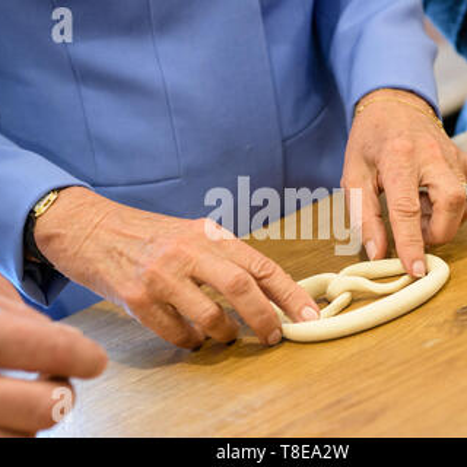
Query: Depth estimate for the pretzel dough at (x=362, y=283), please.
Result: Maybe 0.662 m.
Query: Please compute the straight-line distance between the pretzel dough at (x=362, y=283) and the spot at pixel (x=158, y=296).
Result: It's about 0.133 m.
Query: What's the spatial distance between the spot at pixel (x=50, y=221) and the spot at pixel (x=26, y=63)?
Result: Straight line: 0.143 m.
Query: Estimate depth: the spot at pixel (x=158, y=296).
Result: I'd say 0.621 m.
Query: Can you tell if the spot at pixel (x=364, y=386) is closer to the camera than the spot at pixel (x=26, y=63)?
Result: yes
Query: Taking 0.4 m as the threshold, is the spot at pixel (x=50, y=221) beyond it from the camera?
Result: yes
